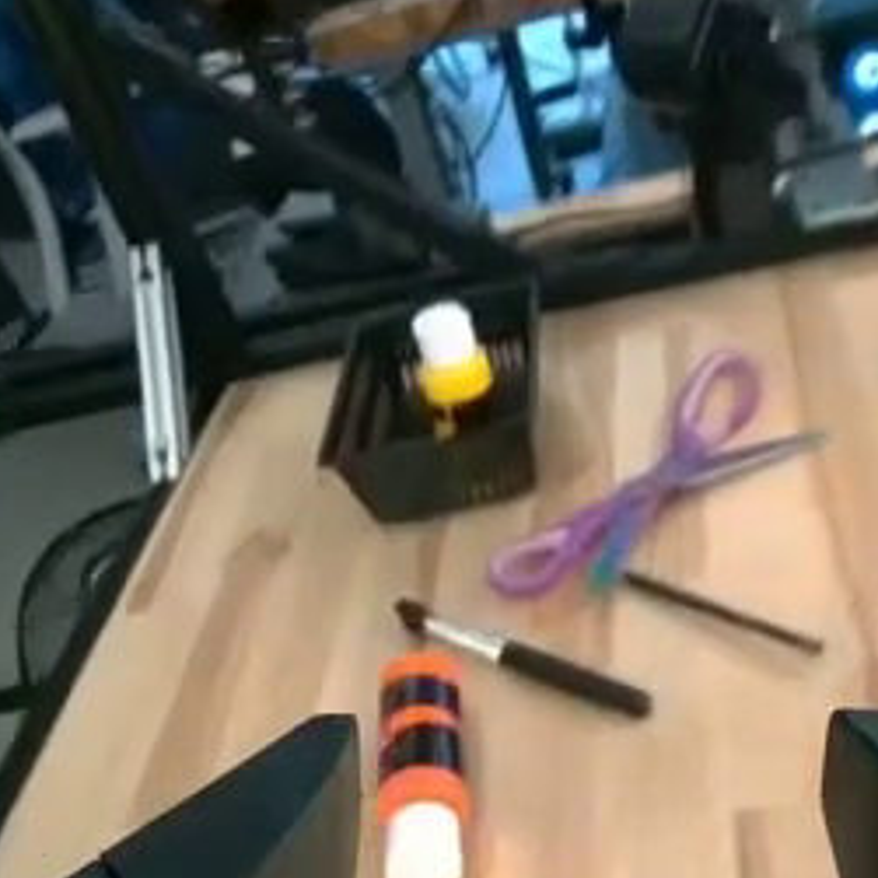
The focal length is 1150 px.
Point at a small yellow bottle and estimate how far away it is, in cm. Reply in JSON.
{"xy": [452, 358], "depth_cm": 53.9}
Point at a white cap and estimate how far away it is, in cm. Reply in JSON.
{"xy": [421, 830], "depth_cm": 39.7}
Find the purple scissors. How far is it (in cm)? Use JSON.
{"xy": [701, 463], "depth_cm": 55.8}
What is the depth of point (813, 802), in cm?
39.5
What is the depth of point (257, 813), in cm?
8.3
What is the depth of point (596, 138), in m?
2.75
